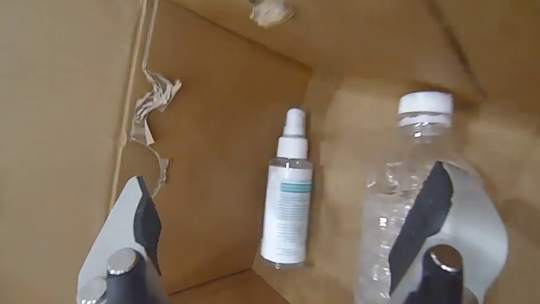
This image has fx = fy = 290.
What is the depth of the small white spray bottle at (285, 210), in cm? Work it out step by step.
Physical span ≈ 14.0 cm
Endpoints: (281, 267), (295, 109)
Apparent span = √((295 - 281)² + (267 - 109)²) = 159 px
Distance from the camera = focal length × physical span / apparent span = 290 × 14.0 / 159 = 25.5 cm
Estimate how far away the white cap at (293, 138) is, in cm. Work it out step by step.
Physical span ≈ 4.5 cm
Endpoints: (291, 158), (297, 108)
Apparent span = √((297 - 291)² + (158 - 108)²) = 50 px
Distance from the camera = focal length × physical span / apparent span = 290 × 4.5 / 50 = 26.1 cm
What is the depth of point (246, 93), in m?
0.230
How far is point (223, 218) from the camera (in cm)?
25.8
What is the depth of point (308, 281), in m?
0.269
